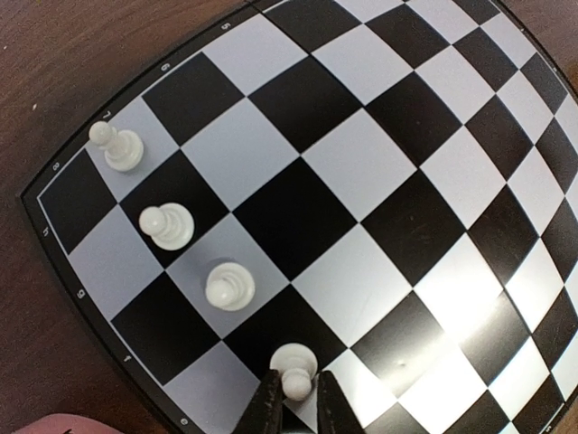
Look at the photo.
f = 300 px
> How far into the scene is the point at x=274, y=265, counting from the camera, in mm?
102 mm
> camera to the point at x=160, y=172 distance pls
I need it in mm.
103 mm
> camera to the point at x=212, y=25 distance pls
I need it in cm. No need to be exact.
11 cm
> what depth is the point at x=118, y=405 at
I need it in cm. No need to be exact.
11 cm
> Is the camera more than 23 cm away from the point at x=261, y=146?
no
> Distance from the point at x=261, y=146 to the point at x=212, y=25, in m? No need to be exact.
0.06 m
